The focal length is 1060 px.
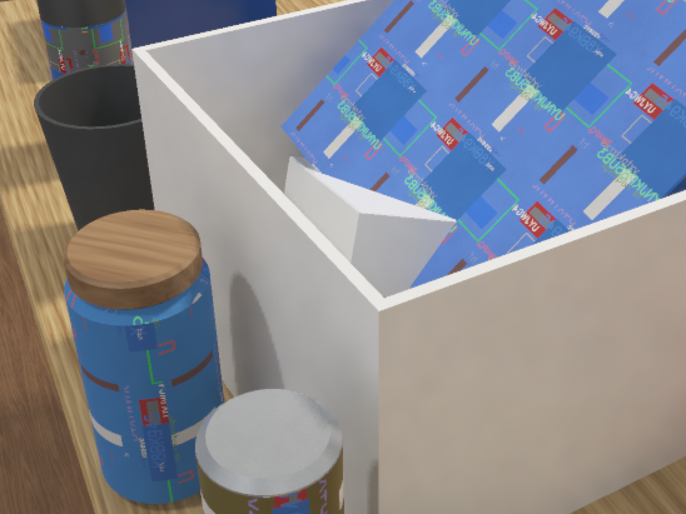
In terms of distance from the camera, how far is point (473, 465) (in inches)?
18.05

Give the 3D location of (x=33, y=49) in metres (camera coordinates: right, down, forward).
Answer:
(-0.285, -0.191, 0.976)

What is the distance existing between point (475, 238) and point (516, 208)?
0.078 ft

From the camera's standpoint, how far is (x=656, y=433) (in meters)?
0.52

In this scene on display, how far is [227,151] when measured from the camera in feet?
1.56

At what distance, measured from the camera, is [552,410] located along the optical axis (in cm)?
46.7

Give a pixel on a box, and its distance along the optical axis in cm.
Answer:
[542, 95], 50.0 cm

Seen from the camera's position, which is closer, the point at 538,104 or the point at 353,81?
the point at 538,104

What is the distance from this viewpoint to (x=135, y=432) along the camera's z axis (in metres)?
0.49

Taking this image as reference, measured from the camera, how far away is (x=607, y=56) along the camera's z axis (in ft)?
1.59

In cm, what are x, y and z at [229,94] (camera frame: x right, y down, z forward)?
(-6.4, -9.3, 60.4)

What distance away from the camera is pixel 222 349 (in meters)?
0.58

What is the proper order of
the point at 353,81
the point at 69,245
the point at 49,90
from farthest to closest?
the point at 49,90, the point at 353,81, the point at 69,245

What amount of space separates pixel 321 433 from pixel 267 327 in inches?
5.00

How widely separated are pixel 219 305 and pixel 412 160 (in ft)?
0.42

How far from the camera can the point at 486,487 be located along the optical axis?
0.47 metres

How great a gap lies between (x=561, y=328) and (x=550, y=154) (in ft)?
0.29

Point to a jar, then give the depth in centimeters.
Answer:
(144, 348), 46.5 centimeters
